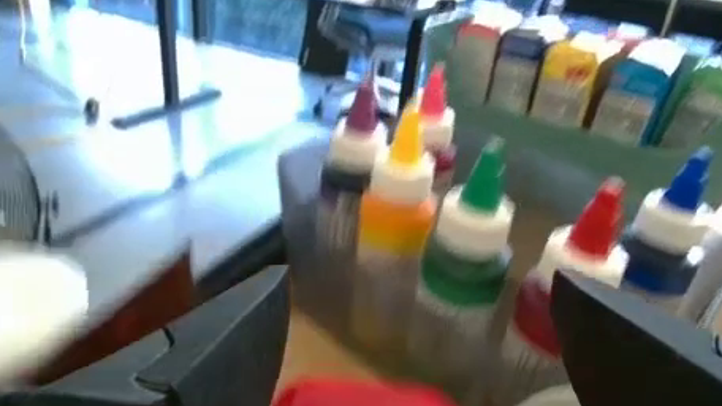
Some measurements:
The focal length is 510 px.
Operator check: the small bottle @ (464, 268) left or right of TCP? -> right
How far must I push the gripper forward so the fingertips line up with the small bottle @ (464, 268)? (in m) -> ~0.078 m
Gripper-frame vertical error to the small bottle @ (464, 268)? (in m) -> 0.035 m down
